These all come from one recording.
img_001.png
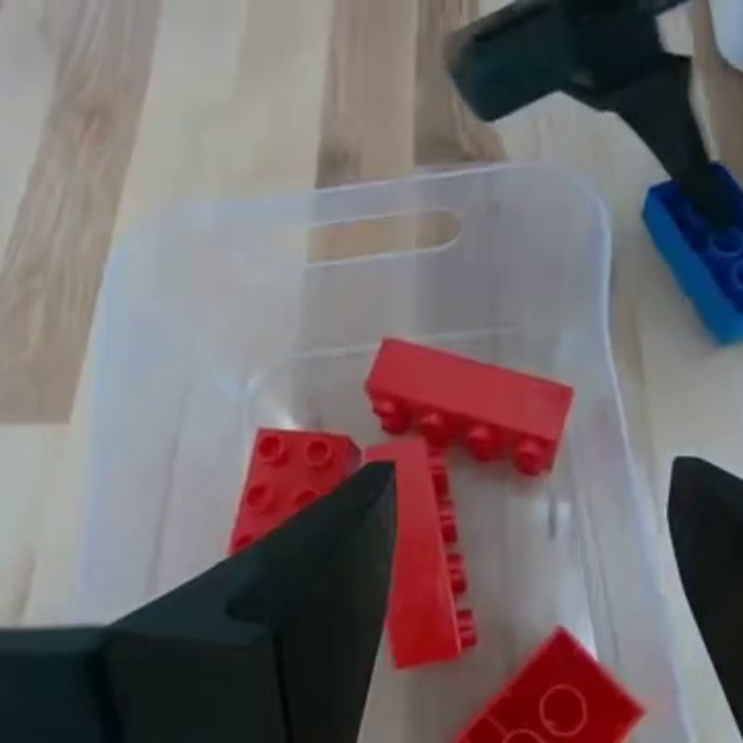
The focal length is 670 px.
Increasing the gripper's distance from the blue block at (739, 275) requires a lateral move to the left.
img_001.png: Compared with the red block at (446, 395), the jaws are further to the right in the image.
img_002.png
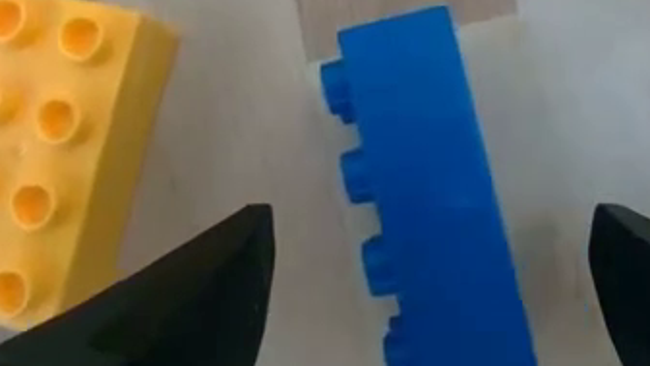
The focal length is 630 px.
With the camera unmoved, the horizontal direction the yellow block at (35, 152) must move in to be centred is right.
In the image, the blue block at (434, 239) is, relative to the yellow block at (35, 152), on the right.
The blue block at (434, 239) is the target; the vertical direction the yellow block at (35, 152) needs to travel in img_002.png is down.
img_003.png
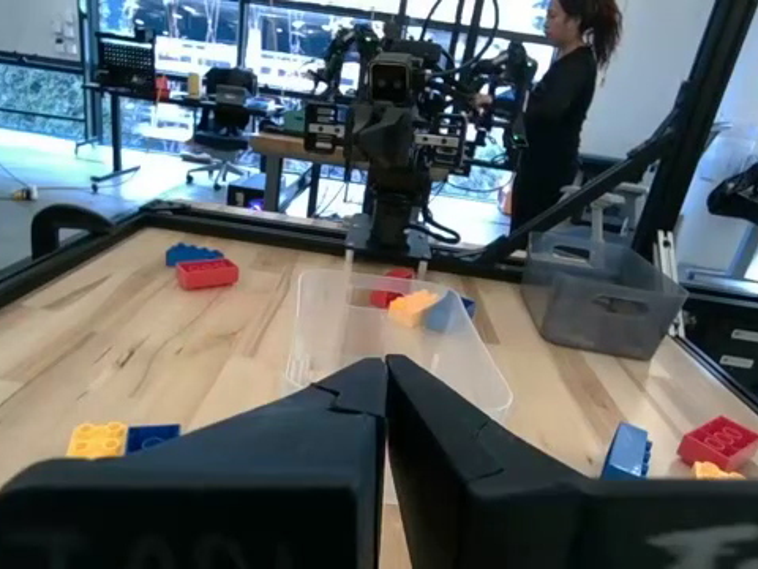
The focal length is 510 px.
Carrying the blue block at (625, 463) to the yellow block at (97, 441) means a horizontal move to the left in the frame.
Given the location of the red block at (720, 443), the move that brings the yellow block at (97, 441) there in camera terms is 44.7 centimeters to the right, 2.8 centimeters down and 8.7 centimeters forward.
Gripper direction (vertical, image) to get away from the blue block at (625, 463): up.
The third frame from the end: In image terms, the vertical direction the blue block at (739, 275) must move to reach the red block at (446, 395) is down.
